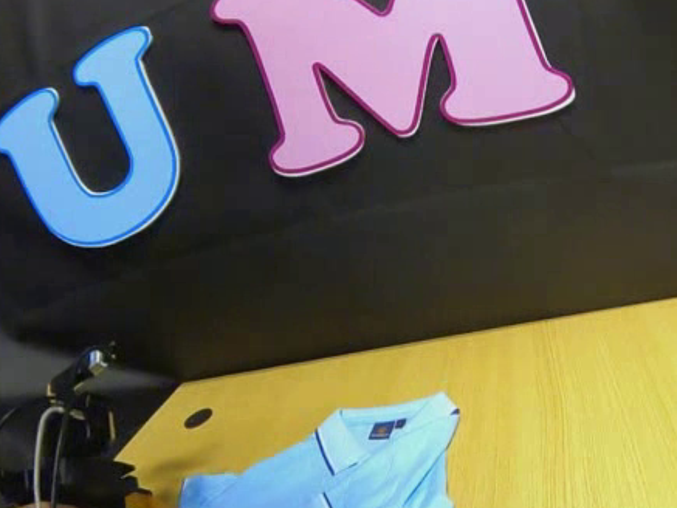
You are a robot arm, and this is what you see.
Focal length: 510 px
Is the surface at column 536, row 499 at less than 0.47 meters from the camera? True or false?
true
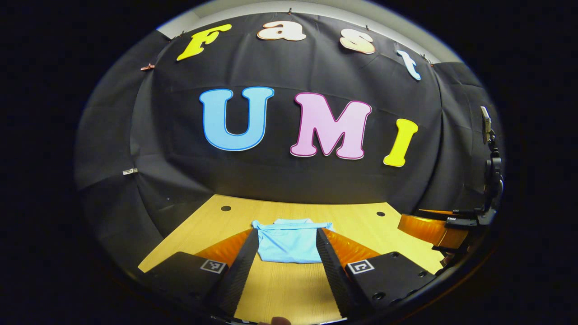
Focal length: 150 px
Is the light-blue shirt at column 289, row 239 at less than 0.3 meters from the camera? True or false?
false
